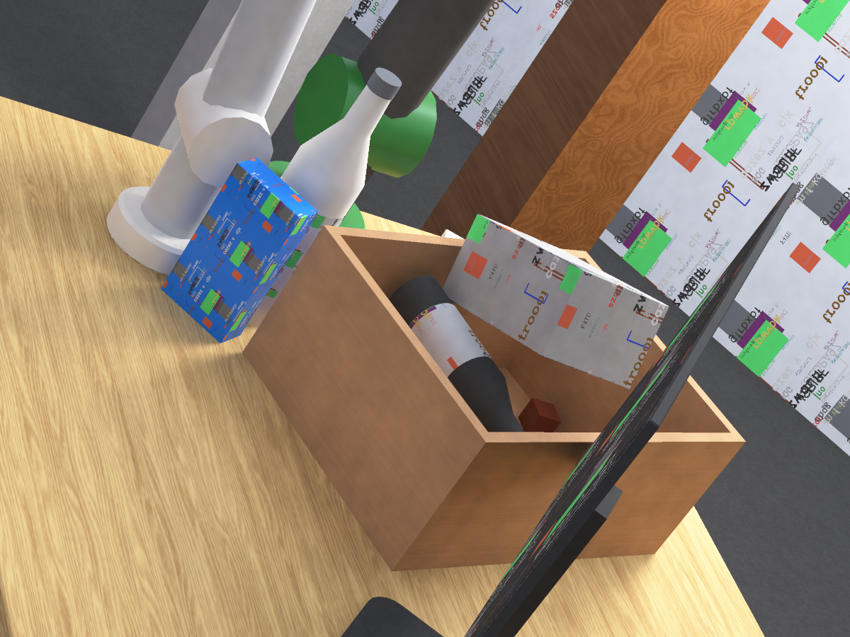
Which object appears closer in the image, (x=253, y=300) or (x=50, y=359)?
(x=50, y=359)

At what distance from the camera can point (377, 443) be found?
1970mm

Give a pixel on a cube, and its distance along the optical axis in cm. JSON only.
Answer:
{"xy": [539, 417], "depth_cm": 227.2}

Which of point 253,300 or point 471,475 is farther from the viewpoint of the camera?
point 253,300

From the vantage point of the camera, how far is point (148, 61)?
4.483 m

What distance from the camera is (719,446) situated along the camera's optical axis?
213.5cm

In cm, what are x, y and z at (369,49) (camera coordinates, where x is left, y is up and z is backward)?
(6.0, 29.2, -226.3)

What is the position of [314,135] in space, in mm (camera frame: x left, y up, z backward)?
(121, 200, -2283)

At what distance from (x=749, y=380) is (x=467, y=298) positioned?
2.842 meters

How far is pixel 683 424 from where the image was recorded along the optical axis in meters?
2.202

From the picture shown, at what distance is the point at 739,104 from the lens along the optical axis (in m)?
4.808

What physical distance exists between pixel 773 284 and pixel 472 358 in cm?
288.6

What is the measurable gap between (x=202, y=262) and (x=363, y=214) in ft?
1.442

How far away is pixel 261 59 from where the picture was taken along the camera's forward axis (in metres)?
2.033

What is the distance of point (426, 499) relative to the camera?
1922mm

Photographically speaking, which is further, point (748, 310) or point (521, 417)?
point (748, 310)

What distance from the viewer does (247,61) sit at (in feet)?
6.679

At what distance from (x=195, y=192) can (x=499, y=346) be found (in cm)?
41.9

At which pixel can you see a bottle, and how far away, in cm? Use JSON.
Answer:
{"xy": [456, 352], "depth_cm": 207.3}
